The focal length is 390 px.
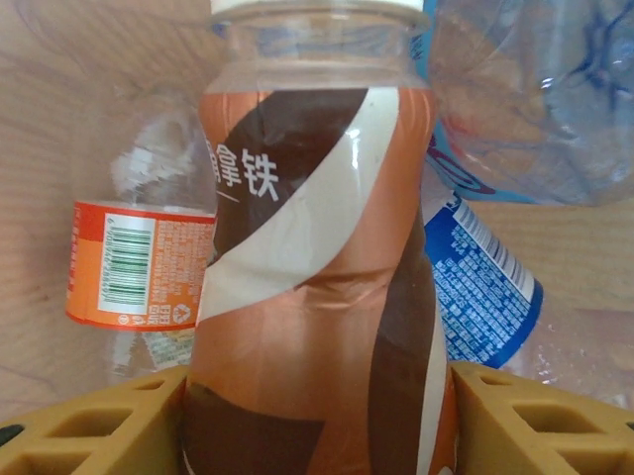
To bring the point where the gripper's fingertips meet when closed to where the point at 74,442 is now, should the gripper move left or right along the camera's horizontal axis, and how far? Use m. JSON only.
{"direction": "left", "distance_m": 0.039}

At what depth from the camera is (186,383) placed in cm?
7.7

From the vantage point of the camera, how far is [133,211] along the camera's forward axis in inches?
5.10

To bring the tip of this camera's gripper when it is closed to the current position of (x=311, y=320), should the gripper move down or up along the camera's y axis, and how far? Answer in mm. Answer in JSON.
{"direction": "up", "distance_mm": 23}

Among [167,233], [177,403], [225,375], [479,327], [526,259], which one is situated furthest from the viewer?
[526,259]

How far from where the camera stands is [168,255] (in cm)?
13.3

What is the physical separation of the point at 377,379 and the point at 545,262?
0.135 meters

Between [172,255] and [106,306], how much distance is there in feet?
0.090

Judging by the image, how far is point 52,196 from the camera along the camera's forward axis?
15.8 centimetres

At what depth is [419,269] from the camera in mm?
62

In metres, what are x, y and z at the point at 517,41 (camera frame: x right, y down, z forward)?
(0.037, -0.036, 0.070)

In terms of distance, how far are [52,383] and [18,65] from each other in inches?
4.60

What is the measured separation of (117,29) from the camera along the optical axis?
0.403 ft

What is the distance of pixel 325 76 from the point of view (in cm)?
5.2

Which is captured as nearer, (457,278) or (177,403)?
(177,403)

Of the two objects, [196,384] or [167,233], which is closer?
[196,384]

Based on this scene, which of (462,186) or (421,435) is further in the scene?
(462,186)

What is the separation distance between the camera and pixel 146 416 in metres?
0.068

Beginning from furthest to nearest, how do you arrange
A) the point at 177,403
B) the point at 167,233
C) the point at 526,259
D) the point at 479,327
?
the point at 526,259
the point at 167,233
the point at 479,327
the point at 177,403

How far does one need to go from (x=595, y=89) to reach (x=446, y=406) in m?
0.068

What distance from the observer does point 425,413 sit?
66 mm

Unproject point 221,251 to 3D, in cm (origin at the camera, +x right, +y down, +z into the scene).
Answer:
(-1.4, 0.2, 6.1)

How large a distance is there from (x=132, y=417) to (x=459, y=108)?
0.276ft

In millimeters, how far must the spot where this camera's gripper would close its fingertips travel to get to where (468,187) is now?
68

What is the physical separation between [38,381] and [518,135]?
0.179 meters

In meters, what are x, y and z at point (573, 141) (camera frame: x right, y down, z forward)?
(0.053, -0.020, 0.078)

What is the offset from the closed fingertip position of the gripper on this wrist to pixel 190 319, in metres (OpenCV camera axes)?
(-0.046, -0.006, 0.046)
